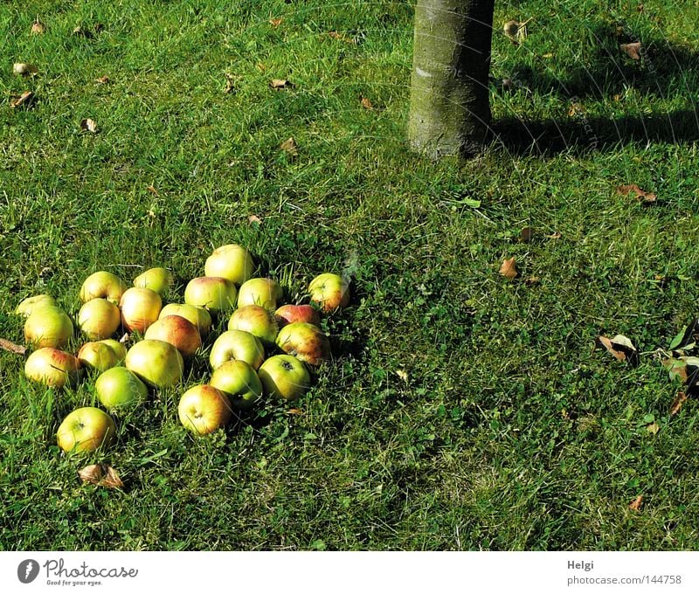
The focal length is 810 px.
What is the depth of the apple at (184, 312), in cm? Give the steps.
Opposite edges: (162, 307), (212, 325)
Real size ≈ 22.5 cm
Size in the image = √((212 − 162)² + (325 − 307)²) = 53 px
Distance from the camera = focal length × real size / size in the image = 810 × 22.5 / 53 = 343.9 cm
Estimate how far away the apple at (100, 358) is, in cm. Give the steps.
Opposite edges: (77, 357), (117, 357)
Real size ≈ 16.7 cm
Size in the image = 117 − 77 = 40 px
Distance from the camera = focal length × real size / size in the image = 810 × 16.7 / 40 = 338.2 cm
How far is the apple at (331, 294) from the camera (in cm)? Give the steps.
Opposite edges: (307, 292), (349, 292)
Real size ≈ 19.3 cm
Size in the image = 349 − 307 = 42 px
Distance from the camera = focal length × real size / size in the image = 810 × 19.3 / 42 = 372.2 cm
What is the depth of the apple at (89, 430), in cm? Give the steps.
Opposite edges: (57, 430), (115, 430)
Real size ≈ 22.2 cm
Size in the image = 115 − 57 = 58 px
Distance from the camera = focal length × real size / size in the image = 810 × 22.2 / 58 = 310.0 cm
